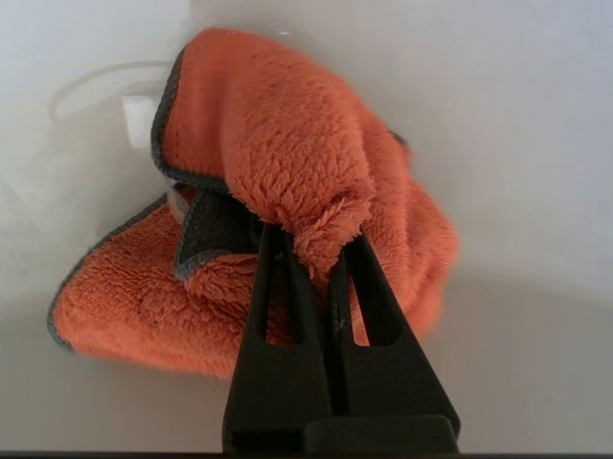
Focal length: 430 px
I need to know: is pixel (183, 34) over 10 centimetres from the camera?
yep
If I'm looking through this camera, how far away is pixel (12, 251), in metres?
0.170 metres, roughly.
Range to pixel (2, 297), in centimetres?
17.6 centimetres from the camera.
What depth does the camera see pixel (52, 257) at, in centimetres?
Around 17.5 centimetres.
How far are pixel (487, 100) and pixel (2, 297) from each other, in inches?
Roughly 9.0 inches in a straight line.
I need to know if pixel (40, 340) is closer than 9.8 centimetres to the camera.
nope
